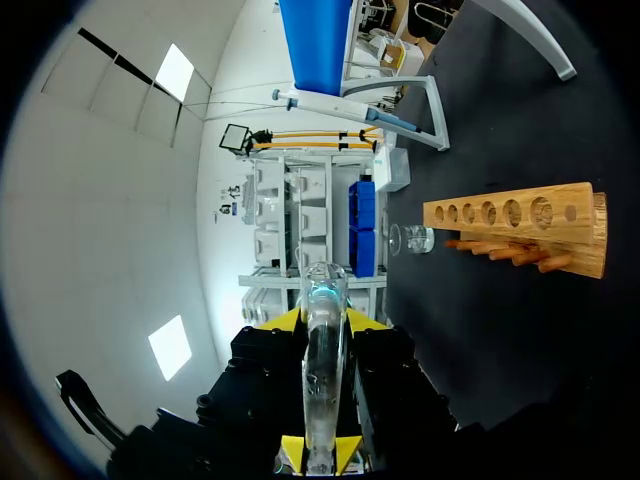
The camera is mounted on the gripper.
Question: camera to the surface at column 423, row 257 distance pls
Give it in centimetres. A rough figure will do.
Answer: 45 centimetres.

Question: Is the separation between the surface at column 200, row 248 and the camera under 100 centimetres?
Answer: No.

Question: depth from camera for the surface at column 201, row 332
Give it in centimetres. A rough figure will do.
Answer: 228 centimetres.

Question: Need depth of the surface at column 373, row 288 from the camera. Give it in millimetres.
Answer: 1900 millimetres.

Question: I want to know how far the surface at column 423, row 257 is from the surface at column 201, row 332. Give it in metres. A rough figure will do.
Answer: 2.94 metres.

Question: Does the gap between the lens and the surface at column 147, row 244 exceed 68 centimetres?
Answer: Yes.

